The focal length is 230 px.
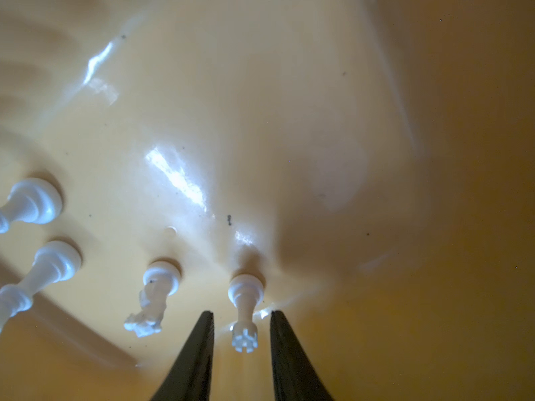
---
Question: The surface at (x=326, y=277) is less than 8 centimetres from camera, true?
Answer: Nope.

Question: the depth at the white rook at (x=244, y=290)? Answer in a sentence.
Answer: From the viewpoint of this photo, the white rook at (x=244, y=290) is 10.8 centimetres away.

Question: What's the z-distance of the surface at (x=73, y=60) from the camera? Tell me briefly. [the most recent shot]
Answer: The depth of the surface at (x=73, y=60) is 6.7 centimetres.

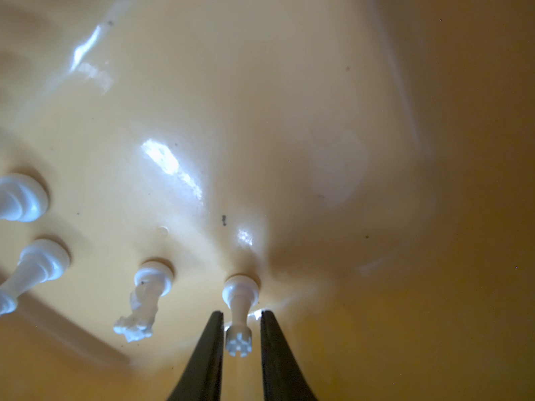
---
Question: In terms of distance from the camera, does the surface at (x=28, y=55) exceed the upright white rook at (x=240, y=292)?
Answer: Nope.

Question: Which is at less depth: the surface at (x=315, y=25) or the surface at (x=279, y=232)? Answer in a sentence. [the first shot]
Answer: Measured from the camera, the closer of the surface at (x=315, y=25) and the surface at (x=279, y=232) is the surface at (x=315, y=25).

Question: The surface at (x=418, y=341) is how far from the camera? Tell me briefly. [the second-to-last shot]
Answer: The surface at (x=418, y=341) is at a depth of 9.7 centimetres.

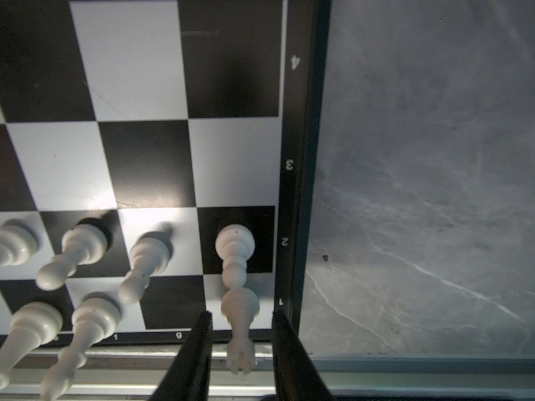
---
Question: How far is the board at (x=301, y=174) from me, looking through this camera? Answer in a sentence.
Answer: Relative to the camera, the board at (x=301, y=174) sits at a depth of 8.9 centimetres.

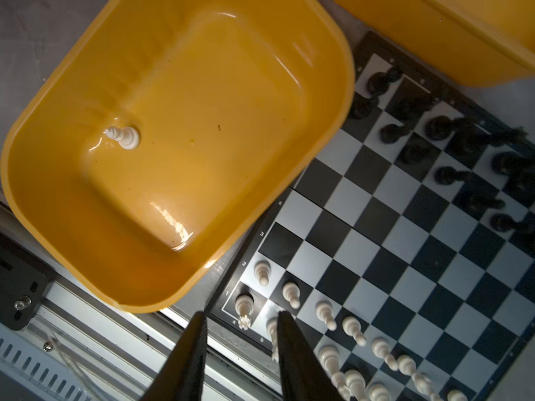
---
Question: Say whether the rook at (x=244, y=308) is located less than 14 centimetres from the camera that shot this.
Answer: Nope.

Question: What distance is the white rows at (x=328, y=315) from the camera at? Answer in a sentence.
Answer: By my estimate, the white rows at (x=328, y=315) are 21.4 centimetres from the camera.

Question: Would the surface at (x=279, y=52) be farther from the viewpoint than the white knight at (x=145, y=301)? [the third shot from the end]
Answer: Nope.

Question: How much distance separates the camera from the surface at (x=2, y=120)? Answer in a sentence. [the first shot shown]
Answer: The estimated depth of the surface at (x=2, y=120) from the camera is 7.1 centimetres.

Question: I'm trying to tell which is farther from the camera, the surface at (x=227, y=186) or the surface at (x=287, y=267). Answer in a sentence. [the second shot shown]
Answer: Seen from the camera, of the surface at (x=227, y=186) and the surface at (x=287, y=267) the further one is the surface at (x=287, y=267).

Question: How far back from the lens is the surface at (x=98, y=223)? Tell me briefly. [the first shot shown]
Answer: The surface at (x=98, y=223) is at a depth of 9.9 centimetres.

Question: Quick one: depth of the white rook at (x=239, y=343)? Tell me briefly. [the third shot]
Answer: The depth of the white rook at (x=239, y=343) is 8.6 centimetres.

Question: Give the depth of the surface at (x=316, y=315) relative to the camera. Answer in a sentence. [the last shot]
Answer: The photo places the surface at (x=316, y=315) at a depth of 22.6 centimetres.

